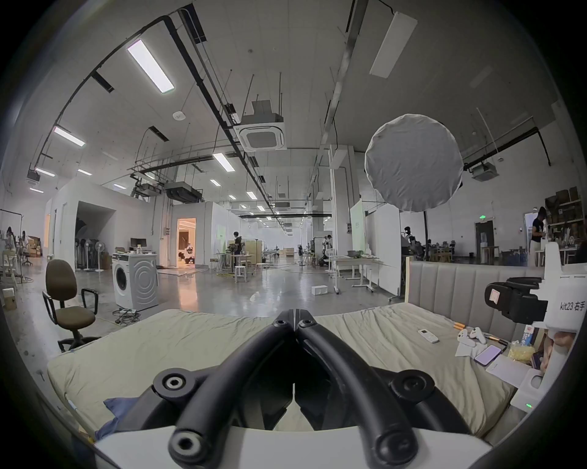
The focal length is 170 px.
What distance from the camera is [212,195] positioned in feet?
25.396

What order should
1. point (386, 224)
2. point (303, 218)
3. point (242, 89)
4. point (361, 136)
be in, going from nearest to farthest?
point (386, 224) → point (242, 89) → point (361, 136) → point (303, 218)

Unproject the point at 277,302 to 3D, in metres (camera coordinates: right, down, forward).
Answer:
(-0.306, 1.228, 3.033)

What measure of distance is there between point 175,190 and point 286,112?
5217mm

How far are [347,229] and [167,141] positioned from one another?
26.472ft

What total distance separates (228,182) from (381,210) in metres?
7.123

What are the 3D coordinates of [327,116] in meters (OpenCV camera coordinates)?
(0.890, -3.131, 3.859)

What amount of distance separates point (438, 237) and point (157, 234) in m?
14.141

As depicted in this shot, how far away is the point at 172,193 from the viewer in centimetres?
599.4

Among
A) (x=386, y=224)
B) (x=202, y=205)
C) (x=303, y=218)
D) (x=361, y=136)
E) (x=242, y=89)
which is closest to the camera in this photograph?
(x=386, y=224)

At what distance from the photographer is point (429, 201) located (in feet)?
3.810

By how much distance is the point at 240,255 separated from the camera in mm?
6027

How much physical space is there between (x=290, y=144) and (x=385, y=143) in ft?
20.487

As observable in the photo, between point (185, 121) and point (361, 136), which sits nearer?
point (185, 121)

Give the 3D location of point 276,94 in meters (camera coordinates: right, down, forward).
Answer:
(-0.487, -4.046, 3.907)

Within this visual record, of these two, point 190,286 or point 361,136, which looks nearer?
point 190,286

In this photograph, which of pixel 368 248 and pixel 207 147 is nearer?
pixel 368 248

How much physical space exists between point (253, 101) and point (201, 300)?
5.446 metres

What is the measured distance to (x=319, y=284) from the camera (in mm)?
4395

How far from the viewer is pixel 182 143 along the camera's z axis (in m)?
5.481

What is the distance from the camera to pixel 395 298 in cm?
264.5

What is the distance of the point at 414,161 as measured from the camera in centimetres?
105.1

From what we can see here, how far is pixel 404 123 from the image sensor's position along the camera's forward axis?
3.015 feet
